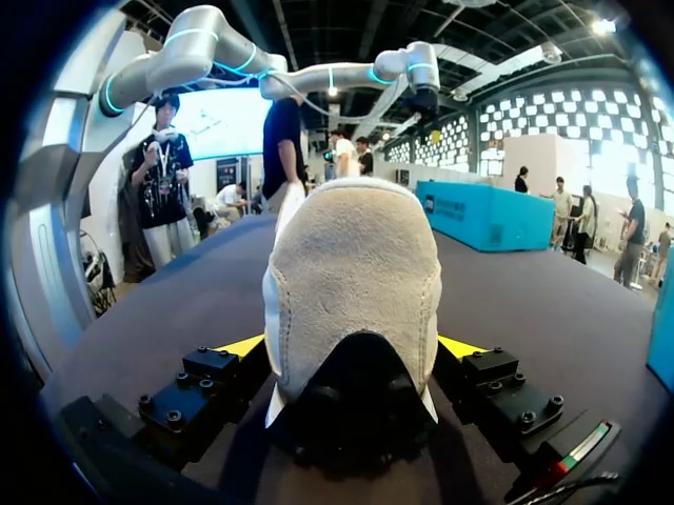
Where along the depth axis is pixel (222, 134), counting from the camera in inches? Number only.
Answer:
56.0
Where along the depth axis is pixel (419, 289), counting from the camera in inches? Number only.
Answer:
2.4
Where along the depth axis is pixel (252, 296), counting from the camera in inches? Number only.
Answer:
9.4
Where along the depth axis is pixel (521, 331), counting from the camera in inches? Number only.
Answer:
6.5
Where along the depth axis is pixel (422, 96), counting from the camera in inches? Number only.
Answer:
20.6
Where along the depth axis is pixel (457, 135), counting from the camera in inches? Number only.
Answer:
197.0
What's the distance to pixel (484, 142) from the camera position in inches? Number only.
Answer:
175.0
